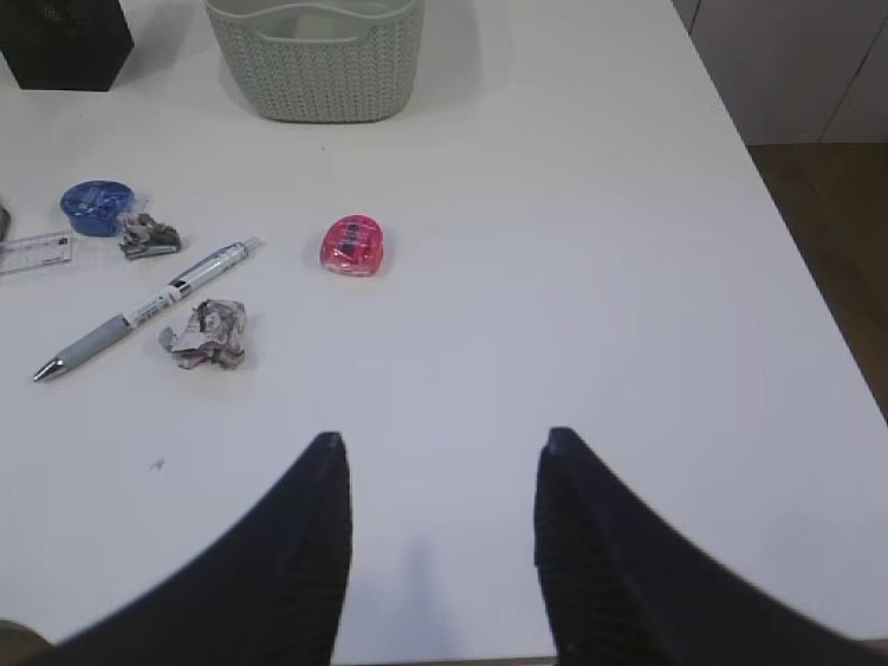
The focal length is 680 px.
Operator: Using the camera on the wrist, should the hand be nudged up or down to point right at the basket near (335, 61)?
Robot: Up.
Operator: Which direction, left or right, aligns the end effector with the basket near (335, 61)?
Robot: Left.
Operator: gripper has to go left to reach the ruler near (45, 250)? Write 1 for yes and 0 for no.
Robot: 1
